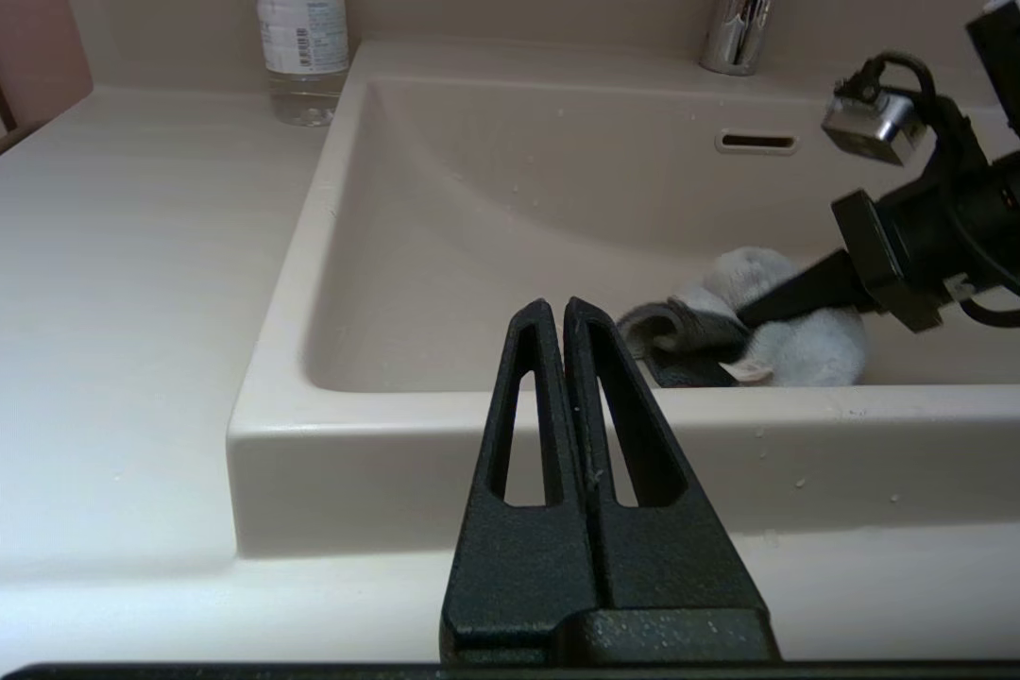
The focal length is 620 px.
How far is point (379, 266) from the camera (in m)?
0.313
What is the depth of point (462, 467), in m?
0.184
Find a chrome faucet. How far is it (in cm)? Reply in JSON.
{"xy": [726, 50], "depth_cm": 50.9}
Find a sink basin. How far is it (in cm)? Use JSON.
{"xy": [554, 176], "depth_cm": 47.7}
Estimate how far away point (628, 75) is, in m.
0.491
